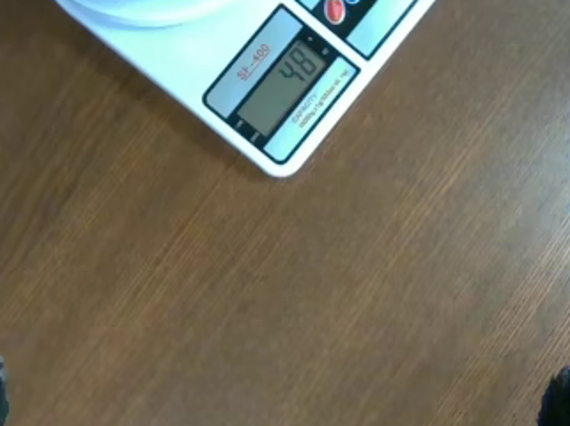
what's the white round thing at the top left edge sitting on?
the digital scale
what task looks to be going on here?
Something seems to be getting weighed on a digital scale.
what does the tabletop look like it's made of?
brown wood or wood-look laminate
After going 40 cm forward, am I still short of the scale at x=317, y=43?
Nope.
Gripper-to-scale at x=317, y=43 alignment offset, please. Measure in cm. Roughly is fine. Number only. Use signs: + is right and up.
2, 1
